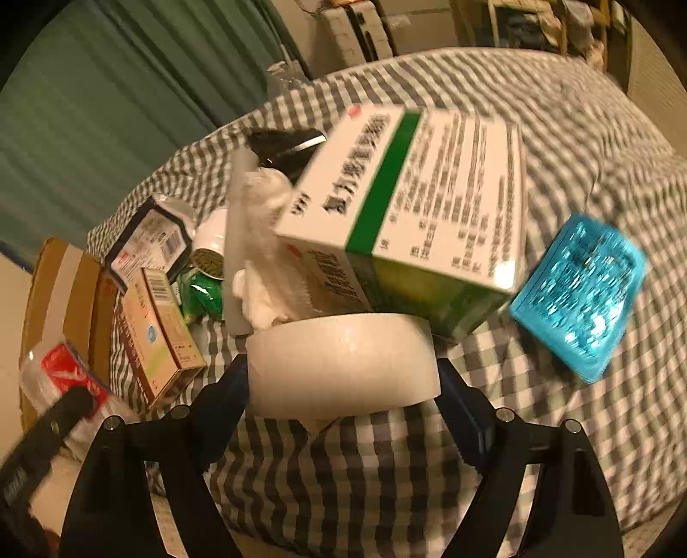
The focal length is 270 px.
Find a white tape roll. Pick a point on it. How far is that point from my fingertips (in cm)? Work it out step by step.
Where the fingertips would meet: pixel (345, 361), depth ≈ 12.9 cm
White tape roll: pixel (318, 368), depth ≈ 7.4 cm
Ahead = object depth - fingertip depth = 7.4 - 12.9 = -5.5 cm
Right of the fingertips ≈ -0.8 cm
Down from the fingertips ≈ -1.3 cm
Straight-line distance = √(ahead² + right² + down²) = √((-5.5)² + (-0.8)² + (-1.3)²) = 5.7 cm
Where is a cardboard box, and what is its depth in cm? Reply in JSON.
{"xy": [404, 216], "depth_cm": 7.1}
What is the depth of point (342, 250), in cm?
7.4
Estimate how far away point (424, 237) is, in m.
0.068
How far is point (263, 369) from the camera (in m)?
0.081
